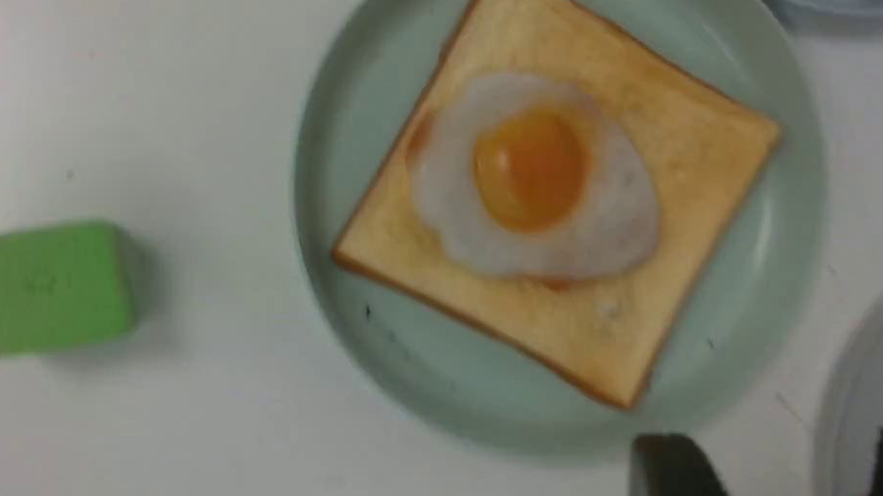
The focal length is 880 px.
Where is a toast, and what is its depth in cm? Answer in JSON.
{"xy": [589, 327], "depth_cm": 29.0}
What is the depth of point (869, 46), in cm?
33.7
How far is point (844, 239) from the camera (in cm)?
33.8
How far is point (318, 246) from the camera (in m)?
0.281
